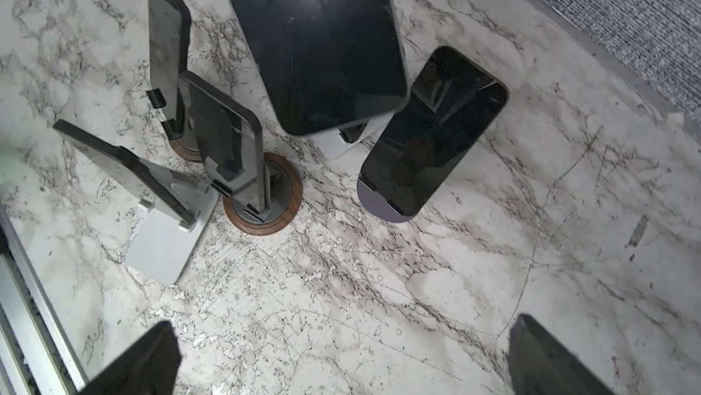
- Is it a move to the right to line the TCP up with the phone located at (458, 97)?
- yes
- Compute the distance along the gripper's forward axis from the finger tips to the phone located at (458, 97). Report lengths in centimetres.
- Around 20.7 centimetres to go.
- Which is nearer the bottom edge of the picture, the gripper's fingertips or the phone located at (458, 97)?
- The gripper's fingertips are nearer the bottom of the picture than the phone located at (458, 97).
